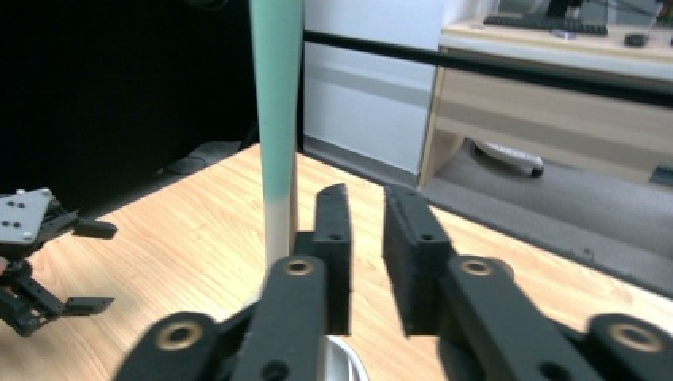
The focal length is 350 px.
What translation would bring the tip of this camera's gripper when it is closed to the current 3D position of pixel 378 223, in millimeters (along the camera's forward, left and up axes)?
(452, -61, -47)

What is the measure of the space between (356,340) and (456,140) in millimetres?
1731

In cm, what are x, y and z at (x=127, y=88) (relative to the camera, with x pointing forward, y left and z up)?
(132.1, 80.2, 39.3)

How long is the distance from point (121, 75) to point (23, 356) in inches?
47.29

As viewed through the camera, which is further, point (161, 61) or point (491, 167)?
point (491, 167)

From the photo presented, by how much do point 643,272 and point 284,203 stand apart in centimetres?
164.9

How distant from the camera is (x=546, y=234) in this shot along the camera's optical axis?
1.471 meters

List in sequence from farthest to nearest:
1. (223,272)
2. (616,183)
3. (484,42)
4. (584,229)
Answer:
(616,183) > (584,229) > (484,42) > (223,272)

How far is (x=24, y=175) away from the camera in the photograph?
115.7 cm

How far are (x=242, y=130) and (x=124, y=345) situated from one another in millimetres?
1611

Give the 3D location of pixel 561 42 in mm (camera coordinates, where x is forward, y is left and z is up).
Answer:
(1139, -750, 493)

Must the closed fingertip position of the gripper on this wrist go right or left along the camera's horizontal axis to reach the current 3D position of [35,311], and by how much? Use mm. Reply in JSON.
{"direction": "left", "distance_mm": 287}

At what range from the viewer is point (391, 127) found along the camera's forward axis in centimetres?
166.0

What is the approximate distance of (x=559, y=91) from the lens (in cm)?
121.5

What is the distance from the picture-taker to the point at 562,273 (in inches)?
18.77

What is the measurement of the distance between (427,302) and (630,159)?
149.3 centimetres

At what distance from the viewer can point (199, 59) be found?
4.999 ft

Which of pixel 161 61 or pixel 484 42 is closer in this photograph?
pixel 484 42

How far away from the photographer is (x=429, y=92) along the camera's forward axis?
1474 millimetres

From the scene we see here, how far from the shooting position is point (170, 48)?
1.401 metres

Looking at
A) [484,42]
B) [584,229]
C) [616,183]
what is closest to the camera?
[484,42]

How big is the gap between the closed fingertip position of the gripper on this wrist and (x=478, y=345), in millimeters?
62

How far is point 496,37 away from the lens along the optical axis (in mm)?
1228

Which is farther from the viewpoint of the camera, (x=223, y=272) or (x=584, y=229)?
(x=584, y=229)

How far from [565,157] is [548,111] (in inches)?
7.59

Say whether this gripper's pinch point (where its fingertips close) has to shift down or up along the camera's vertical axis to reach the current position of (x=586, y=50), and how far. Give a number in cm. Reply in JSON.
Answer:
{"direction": "up", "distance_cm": 44.9}

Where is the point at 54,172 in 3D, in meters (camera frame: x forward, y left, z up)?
(1.226, 1.007, 0.064)
